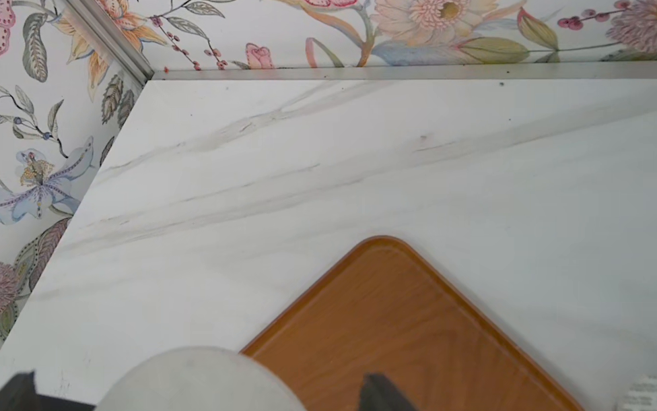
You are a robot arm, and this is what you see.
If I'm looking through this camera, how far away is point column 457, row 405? 0.42 metres from the camera.
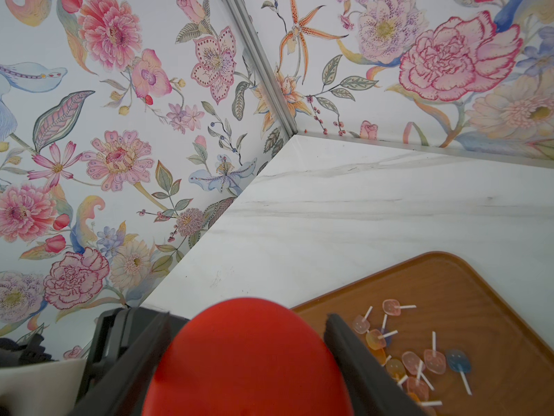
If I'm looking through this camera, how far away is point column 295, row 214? 0.57 metres from the camera.
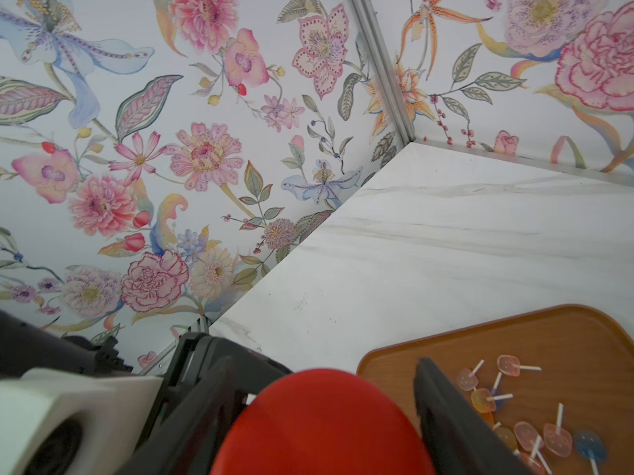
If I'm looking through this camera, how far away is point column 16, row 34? 0.41 metres from the camera.
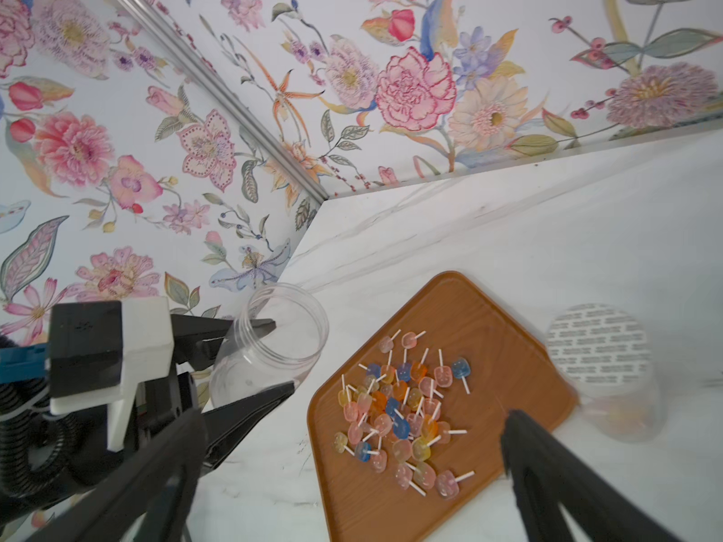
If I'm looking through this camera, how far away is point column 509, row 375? 0.33 metres from the camera.
